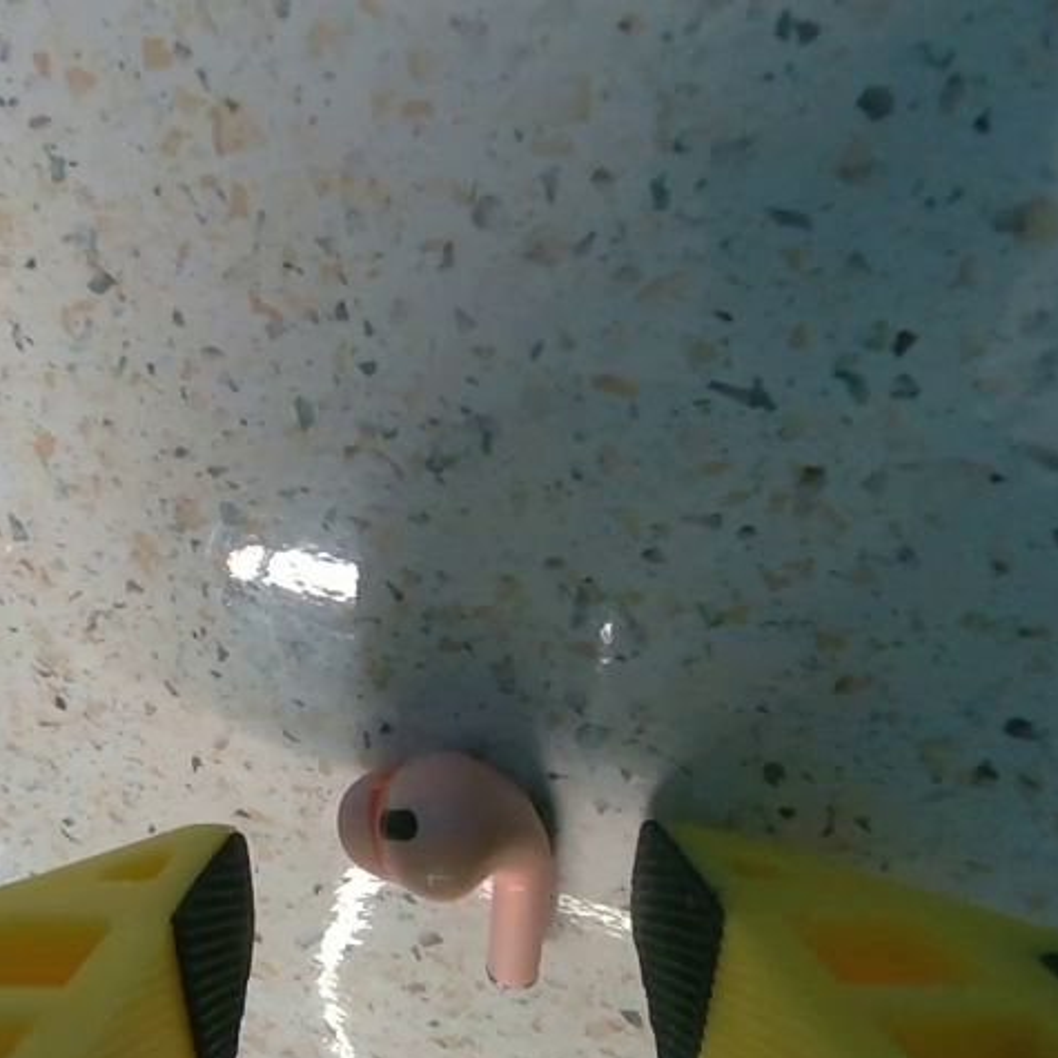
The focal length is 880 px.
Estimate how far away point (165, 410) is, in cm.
9.4
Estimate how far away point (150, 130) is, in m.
0.082
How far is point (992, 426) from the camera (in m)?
0.067
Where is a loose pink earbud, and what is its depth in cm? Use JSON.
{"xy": [430, 825], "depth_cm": 8.8}
